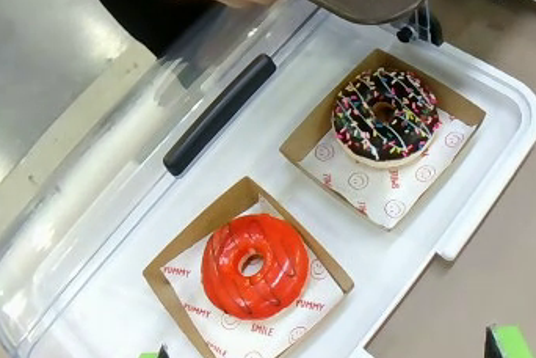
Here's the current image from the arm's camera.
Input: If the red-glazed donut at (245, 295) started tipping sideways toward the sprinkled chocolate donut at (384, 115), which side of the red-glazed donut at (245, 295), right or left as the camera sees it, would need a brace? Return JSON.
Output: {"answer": "right"}
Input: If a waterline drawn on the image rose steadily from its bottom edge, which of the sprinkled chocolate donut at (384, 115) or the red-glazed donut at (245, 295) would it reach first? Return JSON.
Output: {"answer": "the red-glazed donut"}
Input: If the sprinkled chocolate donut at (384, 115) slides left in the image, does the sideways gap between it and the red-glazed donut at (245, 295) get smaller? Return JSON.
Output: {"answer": "yes"}
